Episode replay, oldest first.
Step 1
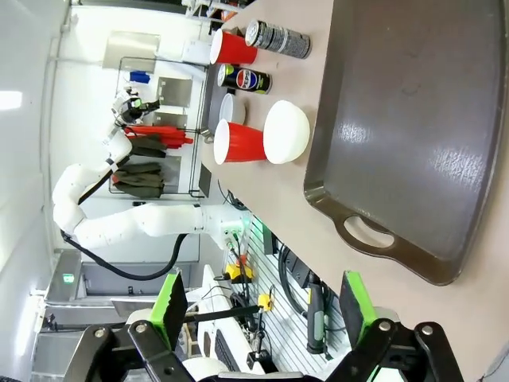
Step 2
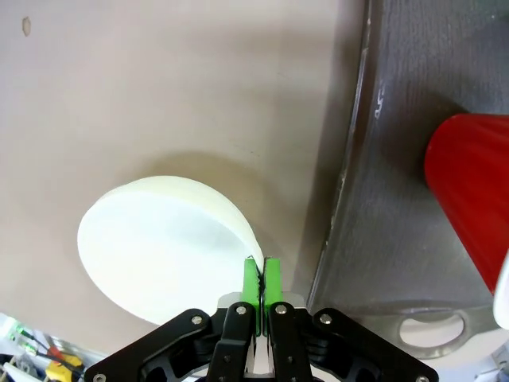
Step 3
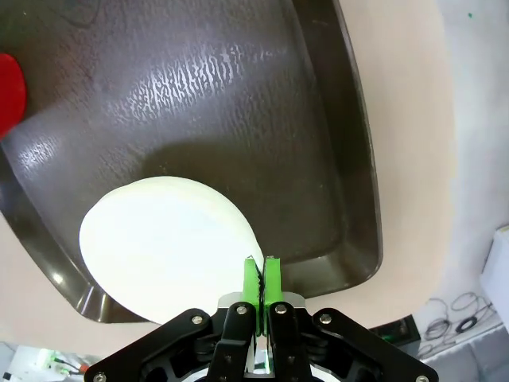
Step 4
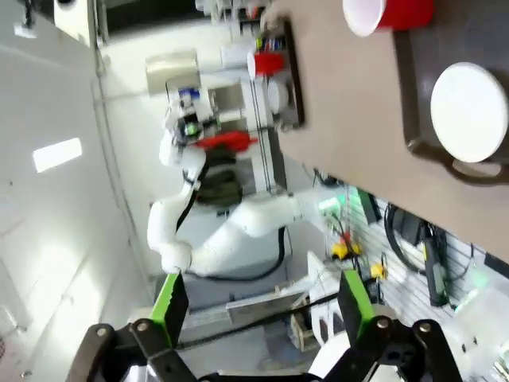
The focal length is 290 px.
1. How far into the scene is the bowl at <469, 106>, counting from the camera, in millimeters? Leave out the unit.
252
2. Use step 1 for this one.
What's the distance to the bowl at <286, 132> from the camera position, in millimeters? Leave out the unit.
468
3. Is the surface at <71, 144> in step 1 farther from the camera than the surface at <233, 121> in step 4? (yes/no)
No.
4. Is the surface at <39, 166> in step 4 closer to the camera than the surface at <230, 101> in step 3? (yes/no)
No.
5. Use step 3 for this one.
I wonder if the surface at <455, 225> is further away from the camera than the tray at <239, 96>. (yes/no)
Yes.
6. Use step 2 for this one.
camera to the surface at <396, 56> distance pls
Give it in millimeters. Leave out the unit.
139
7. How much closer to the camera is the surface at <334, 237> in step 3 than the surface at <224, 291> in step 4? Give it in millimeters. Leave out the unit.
4312
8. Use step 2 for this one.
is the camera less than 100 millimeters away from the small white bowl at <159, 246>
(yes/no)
No.
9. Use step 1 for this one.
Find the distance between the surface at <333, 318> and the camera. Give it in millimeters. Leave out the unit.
626
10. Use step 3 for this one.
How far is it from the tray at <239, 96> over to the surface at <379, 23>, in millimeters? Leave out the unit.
94
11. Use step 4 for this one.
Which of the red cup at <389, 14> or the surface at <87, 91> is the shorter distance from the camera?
red cup at <389, 14>
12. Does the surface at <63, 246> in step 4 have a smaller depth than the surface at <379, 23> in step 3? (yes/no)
No.
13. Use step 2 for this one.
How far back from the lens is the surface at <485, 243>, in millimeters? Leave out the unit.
88
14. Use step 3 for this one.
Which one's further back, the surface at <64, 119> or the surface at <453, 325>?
surface at <453, 325>
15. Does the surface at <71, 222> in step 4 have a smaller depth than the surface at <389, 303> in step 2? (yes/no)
No.
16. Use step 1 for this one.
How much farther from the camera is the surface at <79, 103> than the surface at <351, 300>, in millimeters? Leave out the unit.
3119
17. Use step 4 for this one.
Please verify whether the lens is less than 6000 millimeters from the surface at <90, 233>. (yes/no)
Yes.
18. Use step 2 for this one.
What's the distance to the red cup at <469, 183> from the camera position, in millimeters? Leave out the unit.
106
